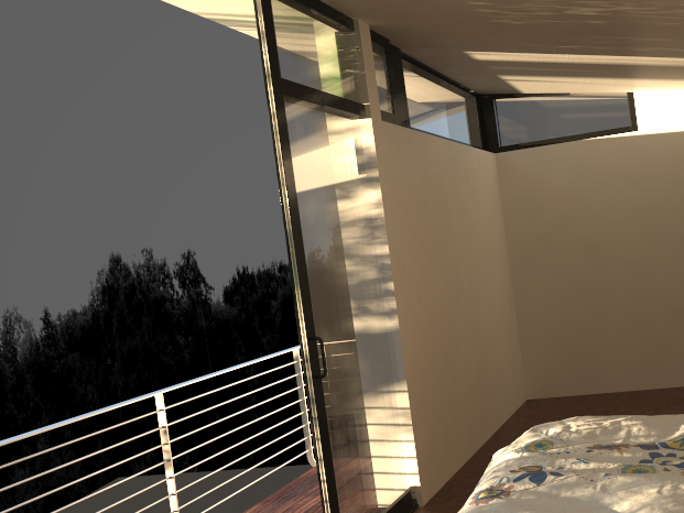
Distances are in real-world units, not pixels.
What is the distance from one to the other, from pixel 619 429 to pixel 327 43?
2283 millimetres

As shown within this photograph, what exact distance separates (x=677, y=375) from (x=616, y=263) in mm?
975

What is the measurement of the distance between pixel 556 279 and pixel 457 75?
6.08ft

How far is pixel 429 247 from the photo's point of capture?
18.3 ft

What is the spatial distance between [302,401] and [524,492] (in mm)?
3830

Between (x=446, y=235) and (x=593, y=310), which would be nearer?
(x=446, y=235)

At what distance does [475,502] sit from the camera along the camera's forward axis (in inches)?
103

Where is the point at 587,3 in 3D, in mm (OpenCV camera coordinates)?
(1111, -1143, 4350)

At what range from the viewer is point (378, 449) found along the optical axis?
4479mm

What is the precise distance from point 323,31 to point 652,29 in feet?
5.60

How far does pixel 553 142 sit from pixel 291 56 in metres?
3.93

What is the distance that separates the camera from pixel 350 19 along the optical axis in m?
4.87

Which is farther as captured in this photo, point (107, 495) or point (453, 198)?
point (107, 495)

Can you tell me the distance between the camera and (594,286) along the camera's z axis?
24.4ft

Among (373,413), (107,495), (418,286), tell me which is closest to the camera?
(373,413)

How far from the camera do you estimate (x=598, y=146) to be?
737 centimetres

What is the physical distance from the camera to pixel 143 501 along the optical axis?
122 feet

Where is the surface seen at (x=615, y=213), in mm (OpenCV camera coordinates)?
(2098, -336, 7347)

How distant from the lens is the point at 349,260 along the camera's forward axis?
4445 mm

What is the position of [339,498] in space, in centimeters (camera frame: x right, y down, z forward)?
(-1, 99, 399)

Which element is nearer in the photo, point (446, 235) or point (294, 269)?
point (294, 269)

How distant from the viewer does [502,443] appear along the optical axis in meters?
6.13

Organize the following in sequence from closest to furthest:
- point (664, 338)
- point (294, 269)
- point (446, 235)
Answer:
point (294, 269), point (446, 235), point (664, 338)
